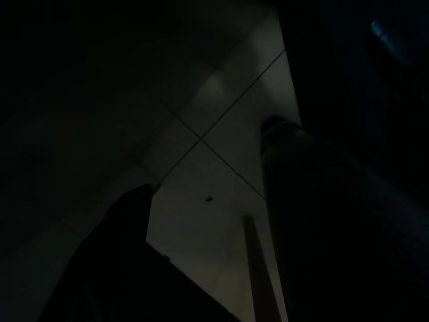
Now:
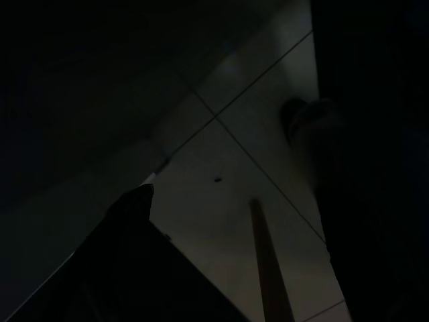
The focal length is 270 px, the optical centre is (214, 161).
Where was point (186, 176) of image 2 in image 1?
[178, 198]
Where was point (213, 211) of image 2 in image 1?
[208, 230]
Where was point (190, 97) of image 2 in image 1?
[174, 122]
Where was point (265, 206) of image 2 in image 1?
[258, 221]
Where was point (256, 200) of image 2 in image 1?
[249, 216]
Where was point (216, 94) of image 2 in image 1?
[199, 117]
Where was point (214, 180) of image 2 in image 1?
[206, 199]
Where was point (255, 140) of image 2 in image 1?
[241, 158]
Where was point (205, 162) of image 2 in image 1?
[195, 183]
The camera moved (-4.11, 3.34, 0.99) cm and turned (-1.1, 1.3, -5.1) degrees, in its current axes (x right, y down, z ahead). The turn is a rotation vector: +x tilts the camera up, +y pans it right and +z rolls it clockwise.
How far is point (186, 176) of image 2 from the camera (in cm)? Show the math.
In image 1: (178, 198)
Lens distortion: small
With the camera's turn undone = (178, 198) rotated by (1.1, -1.3, 5.1) degrees = (169, 189)
Disparity in x = 169 - 186 = -17 px
Pixels from centre = 169 - 214 = -45 px
Depth = (focal length * move right - pixels from centre * move ahead) / disparity = (270 * (-4.11) - (-45) * 0.99) / (-17) = (-1109.7 - (-44.55)) / (-17) = -1065.15 / (-17) = 62.7 cm
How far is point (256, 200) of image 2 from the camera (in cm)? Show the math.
In image 1: (249, 216)
Lens distortion: small
With the camera's turn undone = (249, 216) rotated by (1.1, -1.3, 5.1) degrees = (238, 213)
Disparity in x = 238 - 256 = -18 px
Pixels from centre = 238 - 214 = 24 px
Depth = (focal length * move right - pixels from centre * move ahead) / disparity = (270 * (-4.11) - 24 * 0.99) / (-18) = (-1109.7 - 23.76) / (-18) = -1133.46 / (-18) = 63.0 cm
